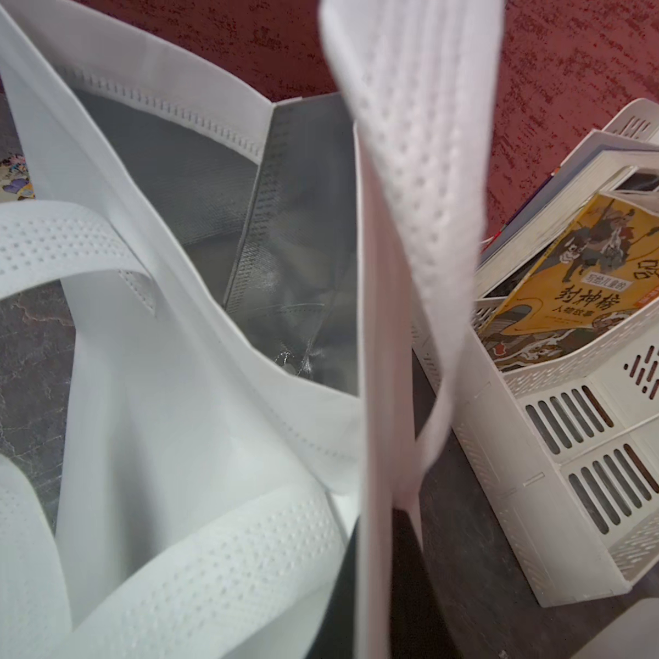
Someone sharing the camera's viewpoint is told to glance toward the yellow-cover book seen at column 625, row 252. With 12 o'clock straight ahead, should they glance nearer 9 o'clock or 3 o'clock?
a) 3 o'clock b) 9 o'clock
a
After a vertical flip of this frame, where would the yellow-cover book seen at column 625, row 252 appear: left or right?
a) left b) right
b
